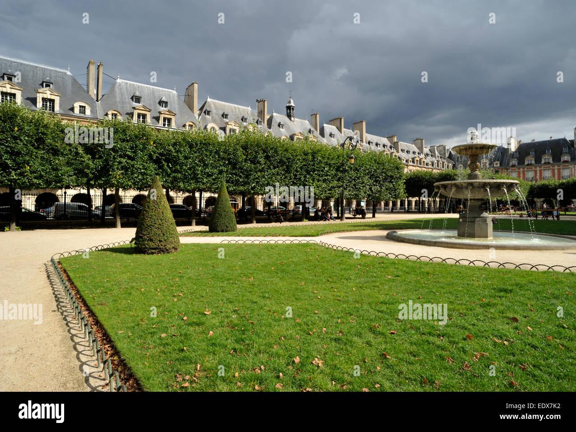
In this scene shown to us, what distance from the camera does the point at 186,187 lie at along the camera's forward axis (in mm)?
23322

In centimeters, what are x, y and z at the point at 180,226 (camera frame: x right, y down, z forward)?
(-839, 79, 2401)

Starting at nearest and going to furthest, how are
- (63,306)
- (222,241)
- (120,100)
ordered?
(63,306), (222,241), (120,100)

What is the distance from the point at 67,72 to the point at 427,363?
4444 cm

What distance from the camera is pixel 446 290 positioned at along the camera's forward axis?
5625mm

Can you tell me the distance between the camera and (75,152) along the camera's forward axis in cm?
2036

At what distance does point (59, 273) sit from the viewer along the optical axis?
7.63 meters

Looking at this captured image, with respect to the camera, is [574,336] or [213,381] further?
[574,336]

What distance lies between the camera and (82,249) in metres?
11.4

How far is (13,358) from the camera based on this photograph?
387 centimetres

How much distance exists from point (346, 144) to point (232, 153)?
3171cm

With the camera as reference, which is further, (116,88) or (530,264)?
(116,88)

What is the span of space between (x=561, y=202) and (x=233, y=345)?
68507mm

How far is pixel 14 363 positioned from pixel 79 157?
20180mm

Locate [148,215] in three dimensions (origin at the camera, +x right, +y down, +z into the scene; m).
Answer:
(-4.68, -0.01, 10.32)

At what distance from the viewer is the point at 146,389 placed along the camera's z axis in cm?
302

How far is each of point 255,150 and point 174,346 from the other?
22.9 meters

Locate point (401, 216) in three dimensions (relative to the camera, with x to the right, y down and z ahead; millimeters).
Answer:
(15009, 25, 40390)

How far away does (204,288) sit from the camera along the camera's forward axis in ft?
20.6

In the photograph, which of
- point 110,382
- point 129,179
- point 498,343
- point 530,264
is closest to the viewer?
point 110,382

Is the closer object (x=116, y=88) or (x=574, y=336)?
(x=574, y=336)

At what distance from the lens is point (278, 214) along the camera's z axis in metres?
27.9
